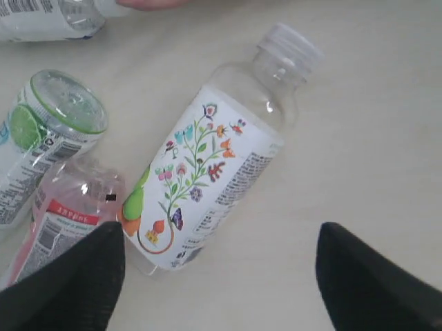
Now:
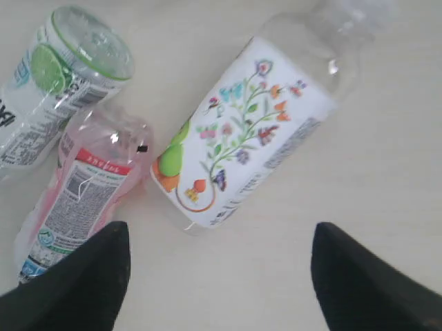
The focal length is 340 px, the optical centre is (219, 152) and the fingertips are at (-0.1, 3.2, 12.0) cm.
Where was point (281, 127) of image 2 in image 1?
[228, 163]
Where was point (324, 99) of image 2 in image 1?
[263, 135]
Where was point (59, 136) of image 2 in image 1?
[36, 192]
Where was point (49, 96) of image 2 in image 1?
[28, 153]
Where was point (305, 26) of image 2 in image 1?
[246, 73]
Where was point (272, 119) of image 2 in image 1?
[220, 156]
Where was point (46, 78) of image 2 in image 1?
[23, 135]
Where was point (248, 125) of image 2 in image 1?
[200, 163]
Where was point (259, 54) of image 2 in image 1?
[206, 99]
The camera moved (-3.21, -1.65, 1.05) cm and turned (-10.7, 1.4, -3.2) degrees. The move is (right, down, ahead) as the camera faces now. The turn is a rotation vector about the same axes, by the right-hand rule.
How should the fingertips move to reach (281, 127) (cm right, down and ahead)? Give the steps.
Match in image 1: (228, 163)
Lens distortion: small
Without the rotation = (228, 163) rotated by (10.7, -1.4, 3.2) degrees = (221, 99)
Shift in x = 221 - 281 = -60 px
Pixels from centre = 221 - 219 = 2 px
Depth = (focal length · move right - pixels from centre · move ahead) / shift = (340 · (-3.21) - 2 · 1.05) / (-60) = (-1091.4 - 2.1) / (-60) = -1093.5 / (-60) = 18.2 cm
Right of the camera = (x - centre x) · depth / focal length = (281 - 219) · 18.2 / 340 = 3.3 cm
Down from the camera = (y - centre y) · depth / focal length = (127 - 152) · 18.2 / 340 = -1.3 cm
Offset = (right, down, depth) - fingertips = (3.3, -1.3, 18.2) - (-0.1, 3.2, 12.0) = (3.4, -4.5, 6.2) cm
Between the fingers? no
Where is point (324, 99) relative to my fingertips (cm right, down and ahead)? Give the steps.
Match in image 1: (263, 135)
Lens distortion: small
Without the rotation = (263, 135) rotated by (10.7, -1.4, 3.2) degrees = (258, 73)
Shift in x = 258 - 324 = -66 px
Pixels from centre = 258 - 219 = 39 px
Depth = (focal length · move right - pixels from centre · move ahead) / shift = (340 · (-3.21) - 39 · 1.05) / (-66) = (-1091.4 - 40.95) / (-66) = -1132.35 / (-66) = 17.2 cm
Right of the camera = (x - centre x) · depth / focal length = (324 - 219) · 17.2 / 340 = 5.3 cm
Down from the camera = (y - centre y) · depth / focal length = (99 - 152) · 17.2 / 340 = -2.7 cm
Offset = (right, down, depth) - fingertips = (5.3, -2.7, 17.2) - (-0.1, 3.2, 12.0) = (5.4, -5.9, 5.2) cm
Between the fingers? no
